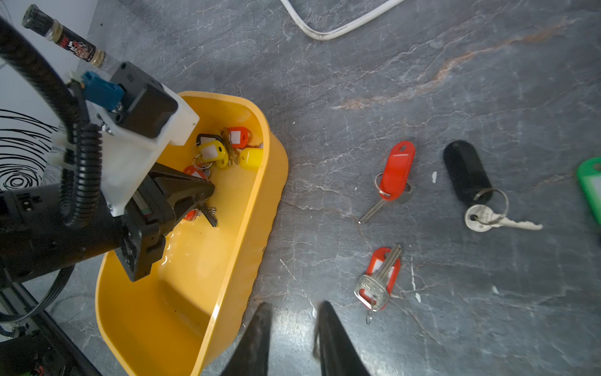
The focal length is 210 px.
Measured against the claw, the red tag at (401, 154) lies right.
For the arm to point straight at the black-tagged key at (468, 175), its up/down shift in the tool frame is 2.4 cm up.
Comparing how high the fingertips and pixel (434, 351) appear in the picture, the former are higher.
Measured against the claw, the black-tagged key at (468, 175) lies right.
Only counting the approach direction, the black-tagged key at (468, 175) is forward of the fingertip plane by 8.4 cm.
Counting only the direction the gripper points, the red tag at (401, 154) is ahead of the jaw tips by 10.5 cm.
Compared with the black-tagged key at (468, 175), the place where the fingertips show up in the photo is lower.
